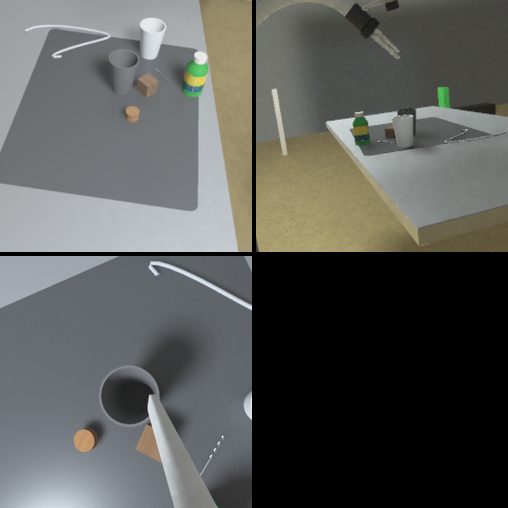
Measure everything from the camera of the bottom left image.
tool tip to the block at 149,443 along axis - 14.5 cm
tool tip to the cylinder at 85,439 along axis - 17.7 cm
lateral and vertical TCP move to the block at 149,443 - right 8.8 cm and down 19.0 cm
